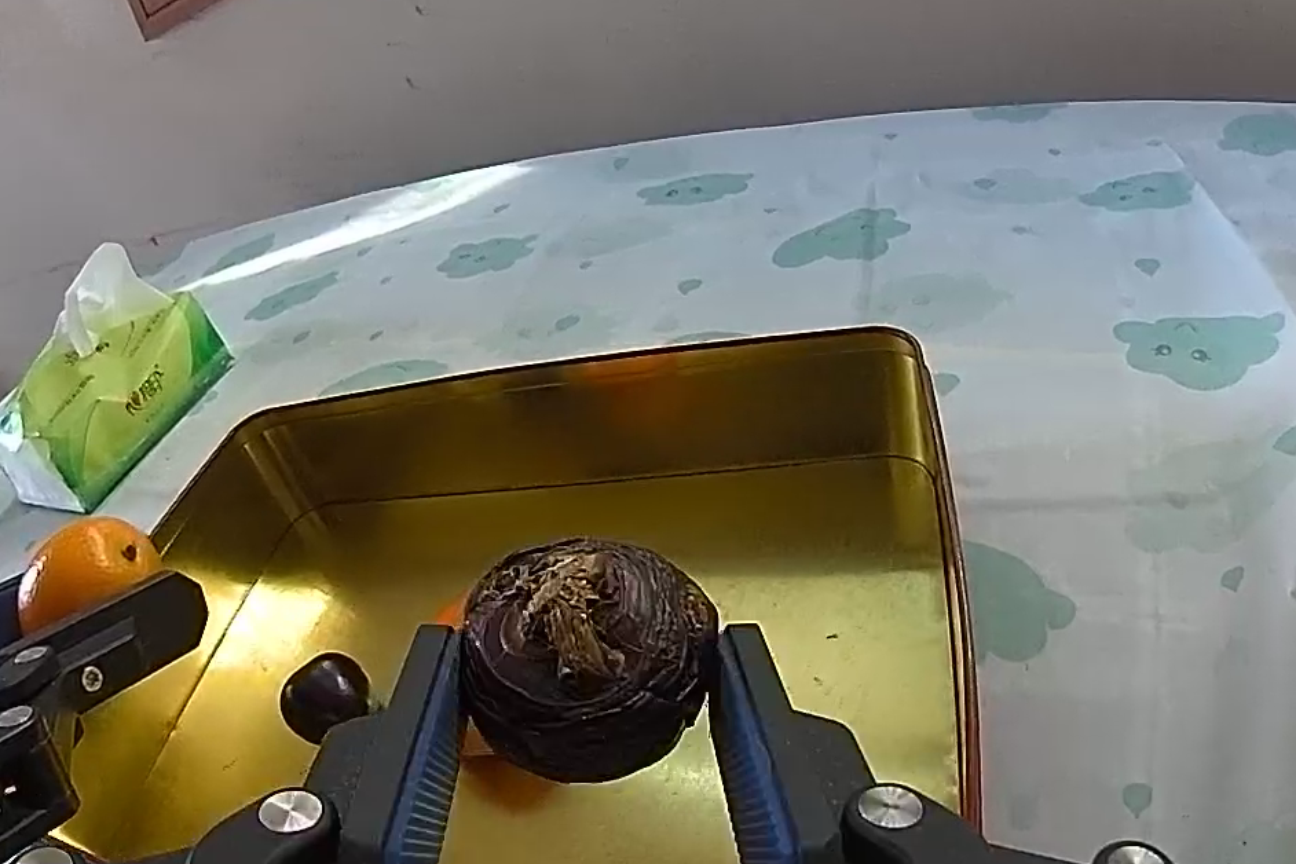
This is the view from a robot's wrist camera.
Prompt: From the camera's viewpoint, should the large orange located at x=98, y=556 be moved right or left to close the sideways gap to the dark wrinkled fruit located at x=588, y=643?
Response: Right

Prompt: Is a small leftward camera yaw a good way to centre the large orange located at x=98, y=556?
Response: Yes

